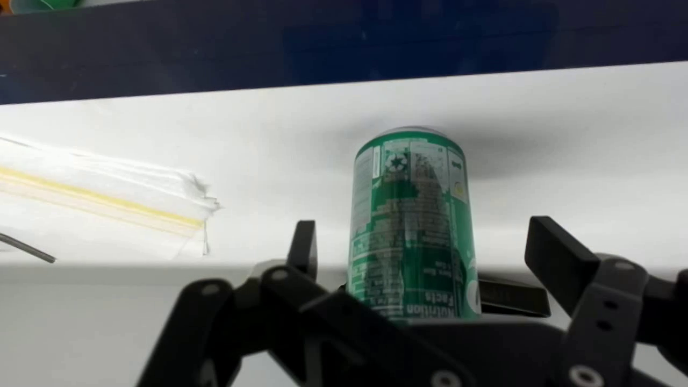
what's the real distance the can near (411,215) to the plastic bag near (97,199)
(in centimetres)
Just about 24.6 centimetres.
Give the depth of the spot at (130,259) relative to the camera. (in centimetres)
Roughly 42.1 centimetres from the viewpoint.
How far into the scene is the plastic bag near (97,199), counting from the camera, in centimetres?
29.1 centimetres from the camera.
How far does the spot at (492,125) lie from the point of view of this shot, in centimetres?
18.5 centimetres.
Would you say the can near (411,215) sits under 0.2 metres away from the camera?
Yes
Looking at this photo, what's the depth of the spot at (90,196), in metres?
I'd say 0.288 metres.
